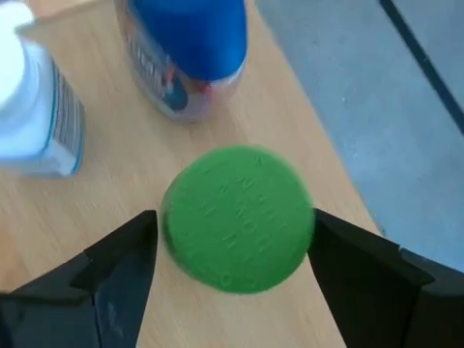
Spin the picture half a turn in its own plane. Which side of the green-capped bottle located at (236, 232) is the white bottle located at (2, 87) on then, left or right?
right
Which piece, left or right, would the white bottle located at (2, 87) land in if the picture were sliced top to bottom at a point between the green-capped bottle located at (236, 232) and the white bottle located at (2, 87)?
left
